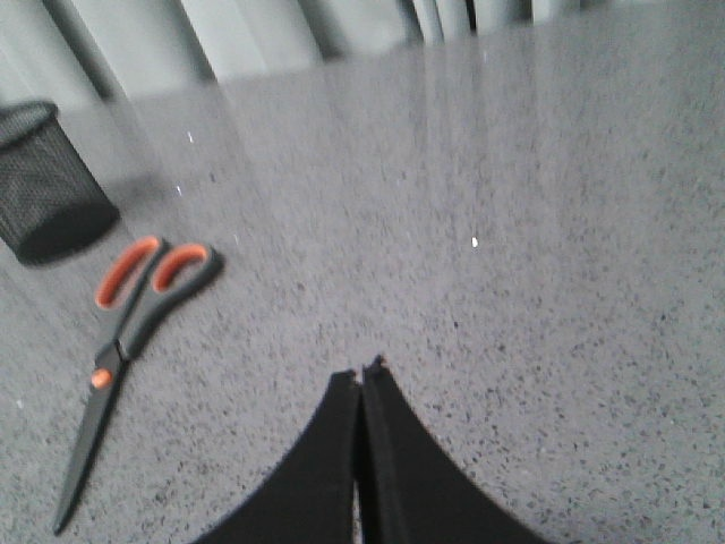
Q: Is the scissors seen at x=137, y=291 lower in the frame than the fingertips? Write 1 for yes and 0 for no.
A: 0.
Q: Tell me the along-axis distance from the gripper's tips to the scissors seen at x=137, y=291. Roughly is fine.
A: 9in.
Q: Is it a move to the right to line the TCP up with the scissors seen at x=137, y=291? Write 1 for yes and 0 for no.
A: 0
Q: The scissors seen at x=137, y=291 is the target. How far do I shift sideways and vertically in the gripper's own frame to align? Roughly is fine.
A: Left 6in, then down 3in.
